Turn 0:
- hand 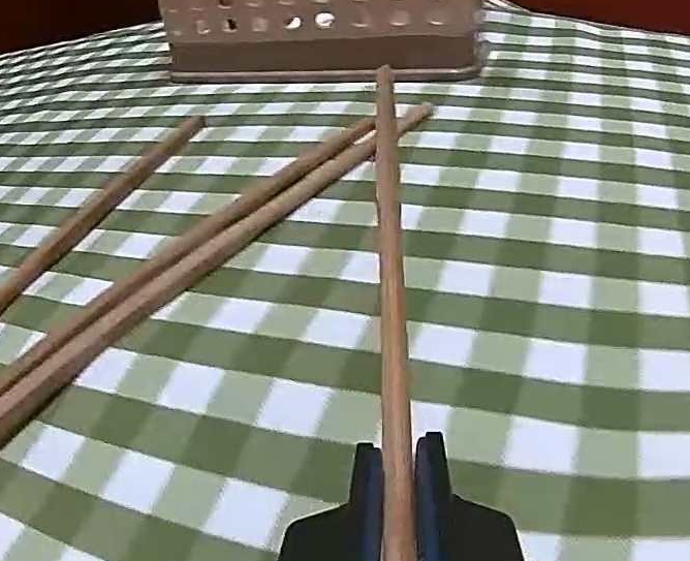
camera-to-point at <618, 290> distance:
16.7 cm.
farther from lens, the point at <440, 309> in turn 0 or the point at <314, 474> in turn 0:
The point at <440, 309> in turn 0.
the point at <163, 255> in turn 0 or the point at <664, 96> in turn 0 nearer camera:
The point at <163, 255> in turn 0.
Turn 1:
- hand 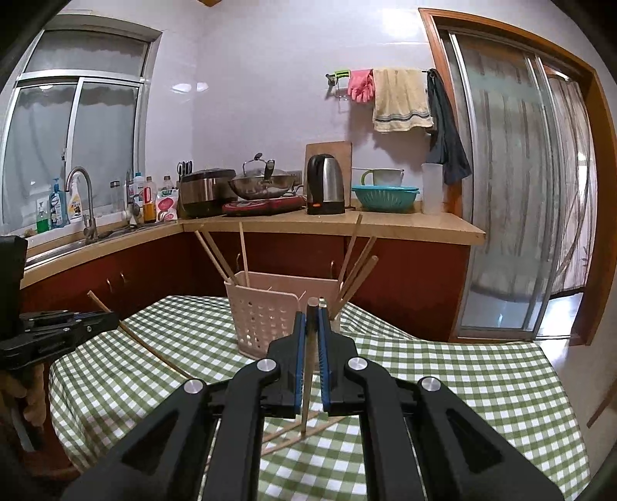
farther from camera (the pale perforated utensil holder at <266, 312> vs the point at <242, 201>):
The point at <242, 201>.
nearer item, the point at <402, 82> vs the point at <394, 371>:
The point at <394, 371>.
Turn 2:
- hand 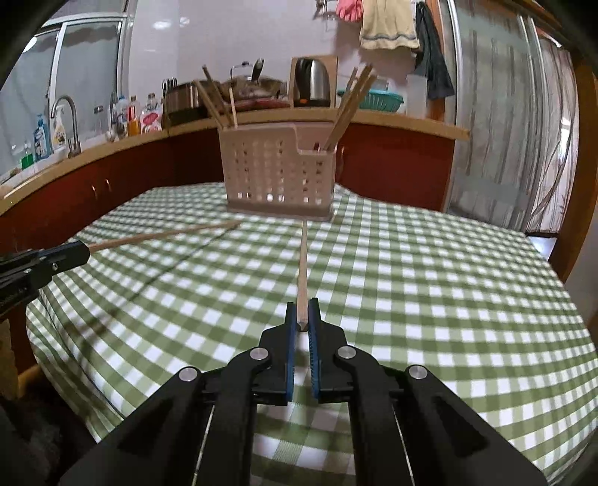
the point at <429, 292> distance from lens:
21.0 cm.
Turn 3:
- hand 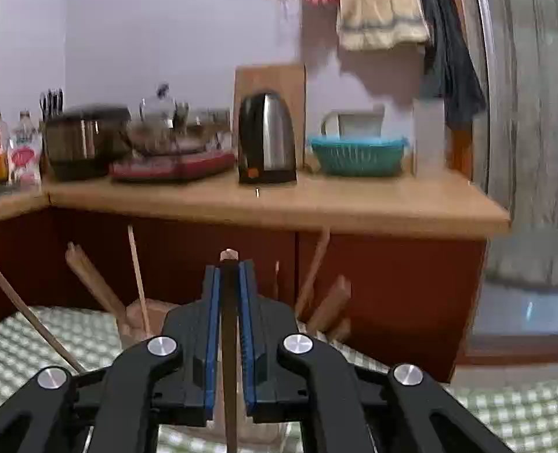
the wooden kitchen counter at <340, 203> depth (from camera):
68.5 cm.
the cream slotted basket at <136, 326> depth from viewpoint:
36.4 cm.
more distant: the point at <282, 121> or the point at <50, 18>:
The point at <50, 18>.
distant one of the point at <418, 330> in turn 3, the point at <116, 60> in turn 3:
The point at <116, 60> in turn 3.
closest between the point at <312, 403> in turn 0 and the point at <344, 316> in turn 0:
The point at <312, 403> in turn 0.
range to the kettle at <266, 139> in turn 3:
81.6 cm.
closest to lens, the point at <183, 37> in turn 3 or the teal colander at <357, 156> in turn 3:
The teal colander at <357, 156> in turn 3.
